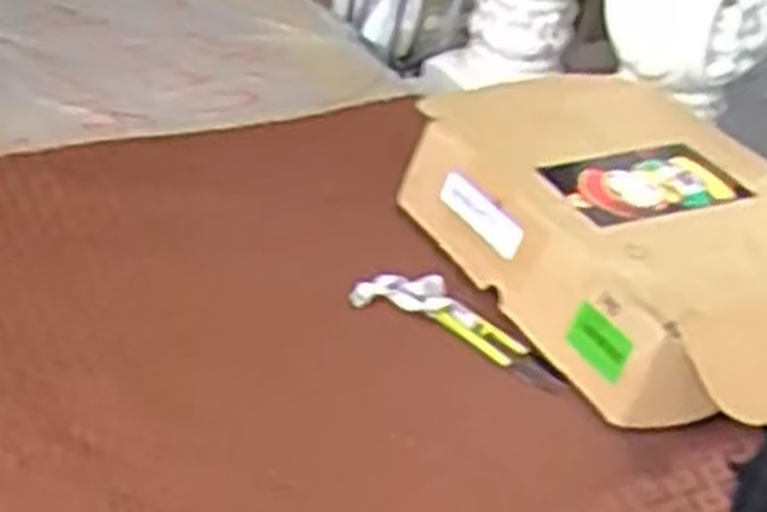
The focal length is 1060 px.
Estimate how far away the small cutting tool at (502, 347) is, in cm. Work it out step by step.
Edges: (443, 308), (561, 391)
Actual span across the line of sight ≈ 9.2 cm
Apparent span = √((561 - 443)² + (391 - 308)²) = 144 px
Distance from the camera = focal length · actual span / apparent span = 1060 · 9.2 / 144 = 67.7 cm
